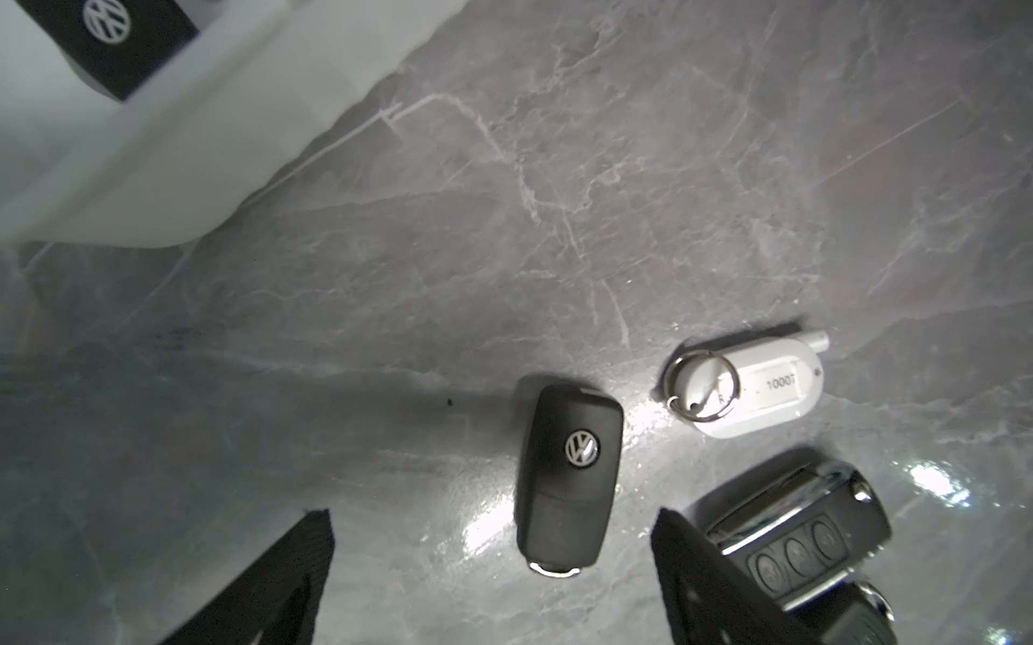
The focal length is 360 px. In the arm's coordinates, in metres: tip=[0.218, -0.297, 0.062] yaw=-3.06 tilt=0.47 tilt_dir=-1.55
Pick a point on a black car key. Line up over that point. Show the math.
Black car key: at (566, 474)
Spot straight below the gripper: (496, 456)
Gap right in the image ≈ 0.025 m
Gap up in the image ≈ -0.001 m
Image right, in the arm's axes = (cos(yaw), sin(yaw)) = (cos(-3.06), sin(-3.06)) = (-0.997, -0.082)
Image up, in the arm's axes = (-sin(yaw), cos(yaw)) = (0.082, -0.997)
Move = gap right × image right + gap up × image up = 0.025 × (-0.997, -0.082) + (-0.001) × (0.082, -0.997) = (-0.025, -0.001) m
Target = tip + move = (0.218, -0.297) + (-0.025, -0.001) = (0.193, -0.298) m
Distance to move = √((-0.025)² + (-0.001)²) = 0.025 m
Lined up to begin with (within 0.02 m)? 0.025 ≥ 0.02, so no
